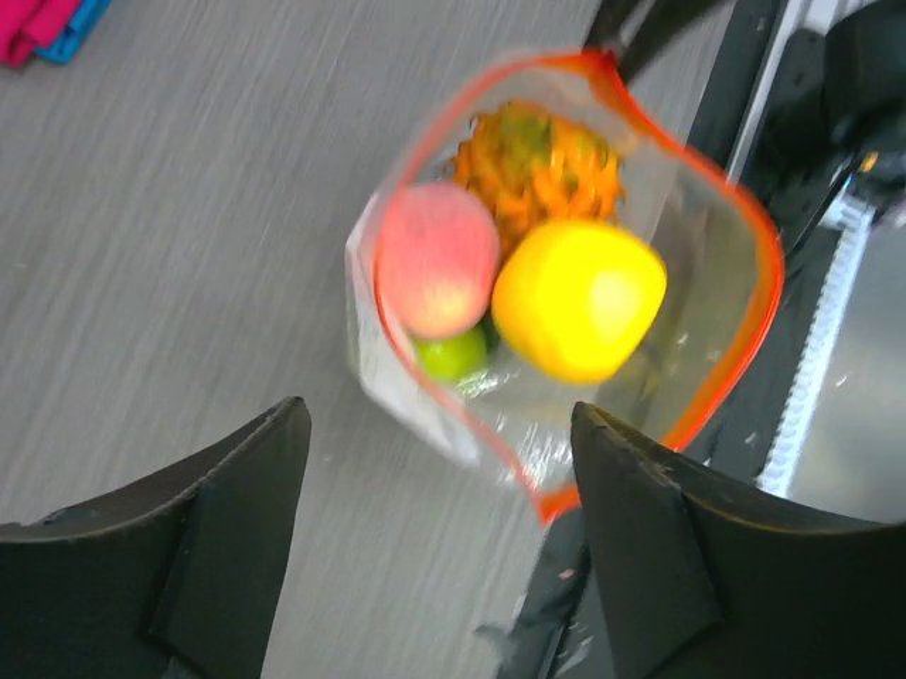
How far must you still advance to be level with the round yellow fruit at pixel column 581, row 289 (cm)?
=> Along the gripper's pointing direction, the round yellow fruit at pixel column 581, row 289 lies ahead of the fingertips by 8.5cm.
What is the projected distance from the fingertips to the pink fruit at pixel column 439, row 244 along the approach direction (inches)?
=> For the fingertips to be even with the pink fruit at pixel column 439, row 244, the arm must advance 4.4in.
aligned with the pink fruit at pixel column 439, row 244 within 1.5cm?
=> Nope.
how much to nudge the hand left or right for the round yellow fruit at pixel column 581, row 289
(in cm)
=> The sideways correction needed to align the end effector with the round yellow fruit at pixel column 581, row 289 is 5.7cm right.
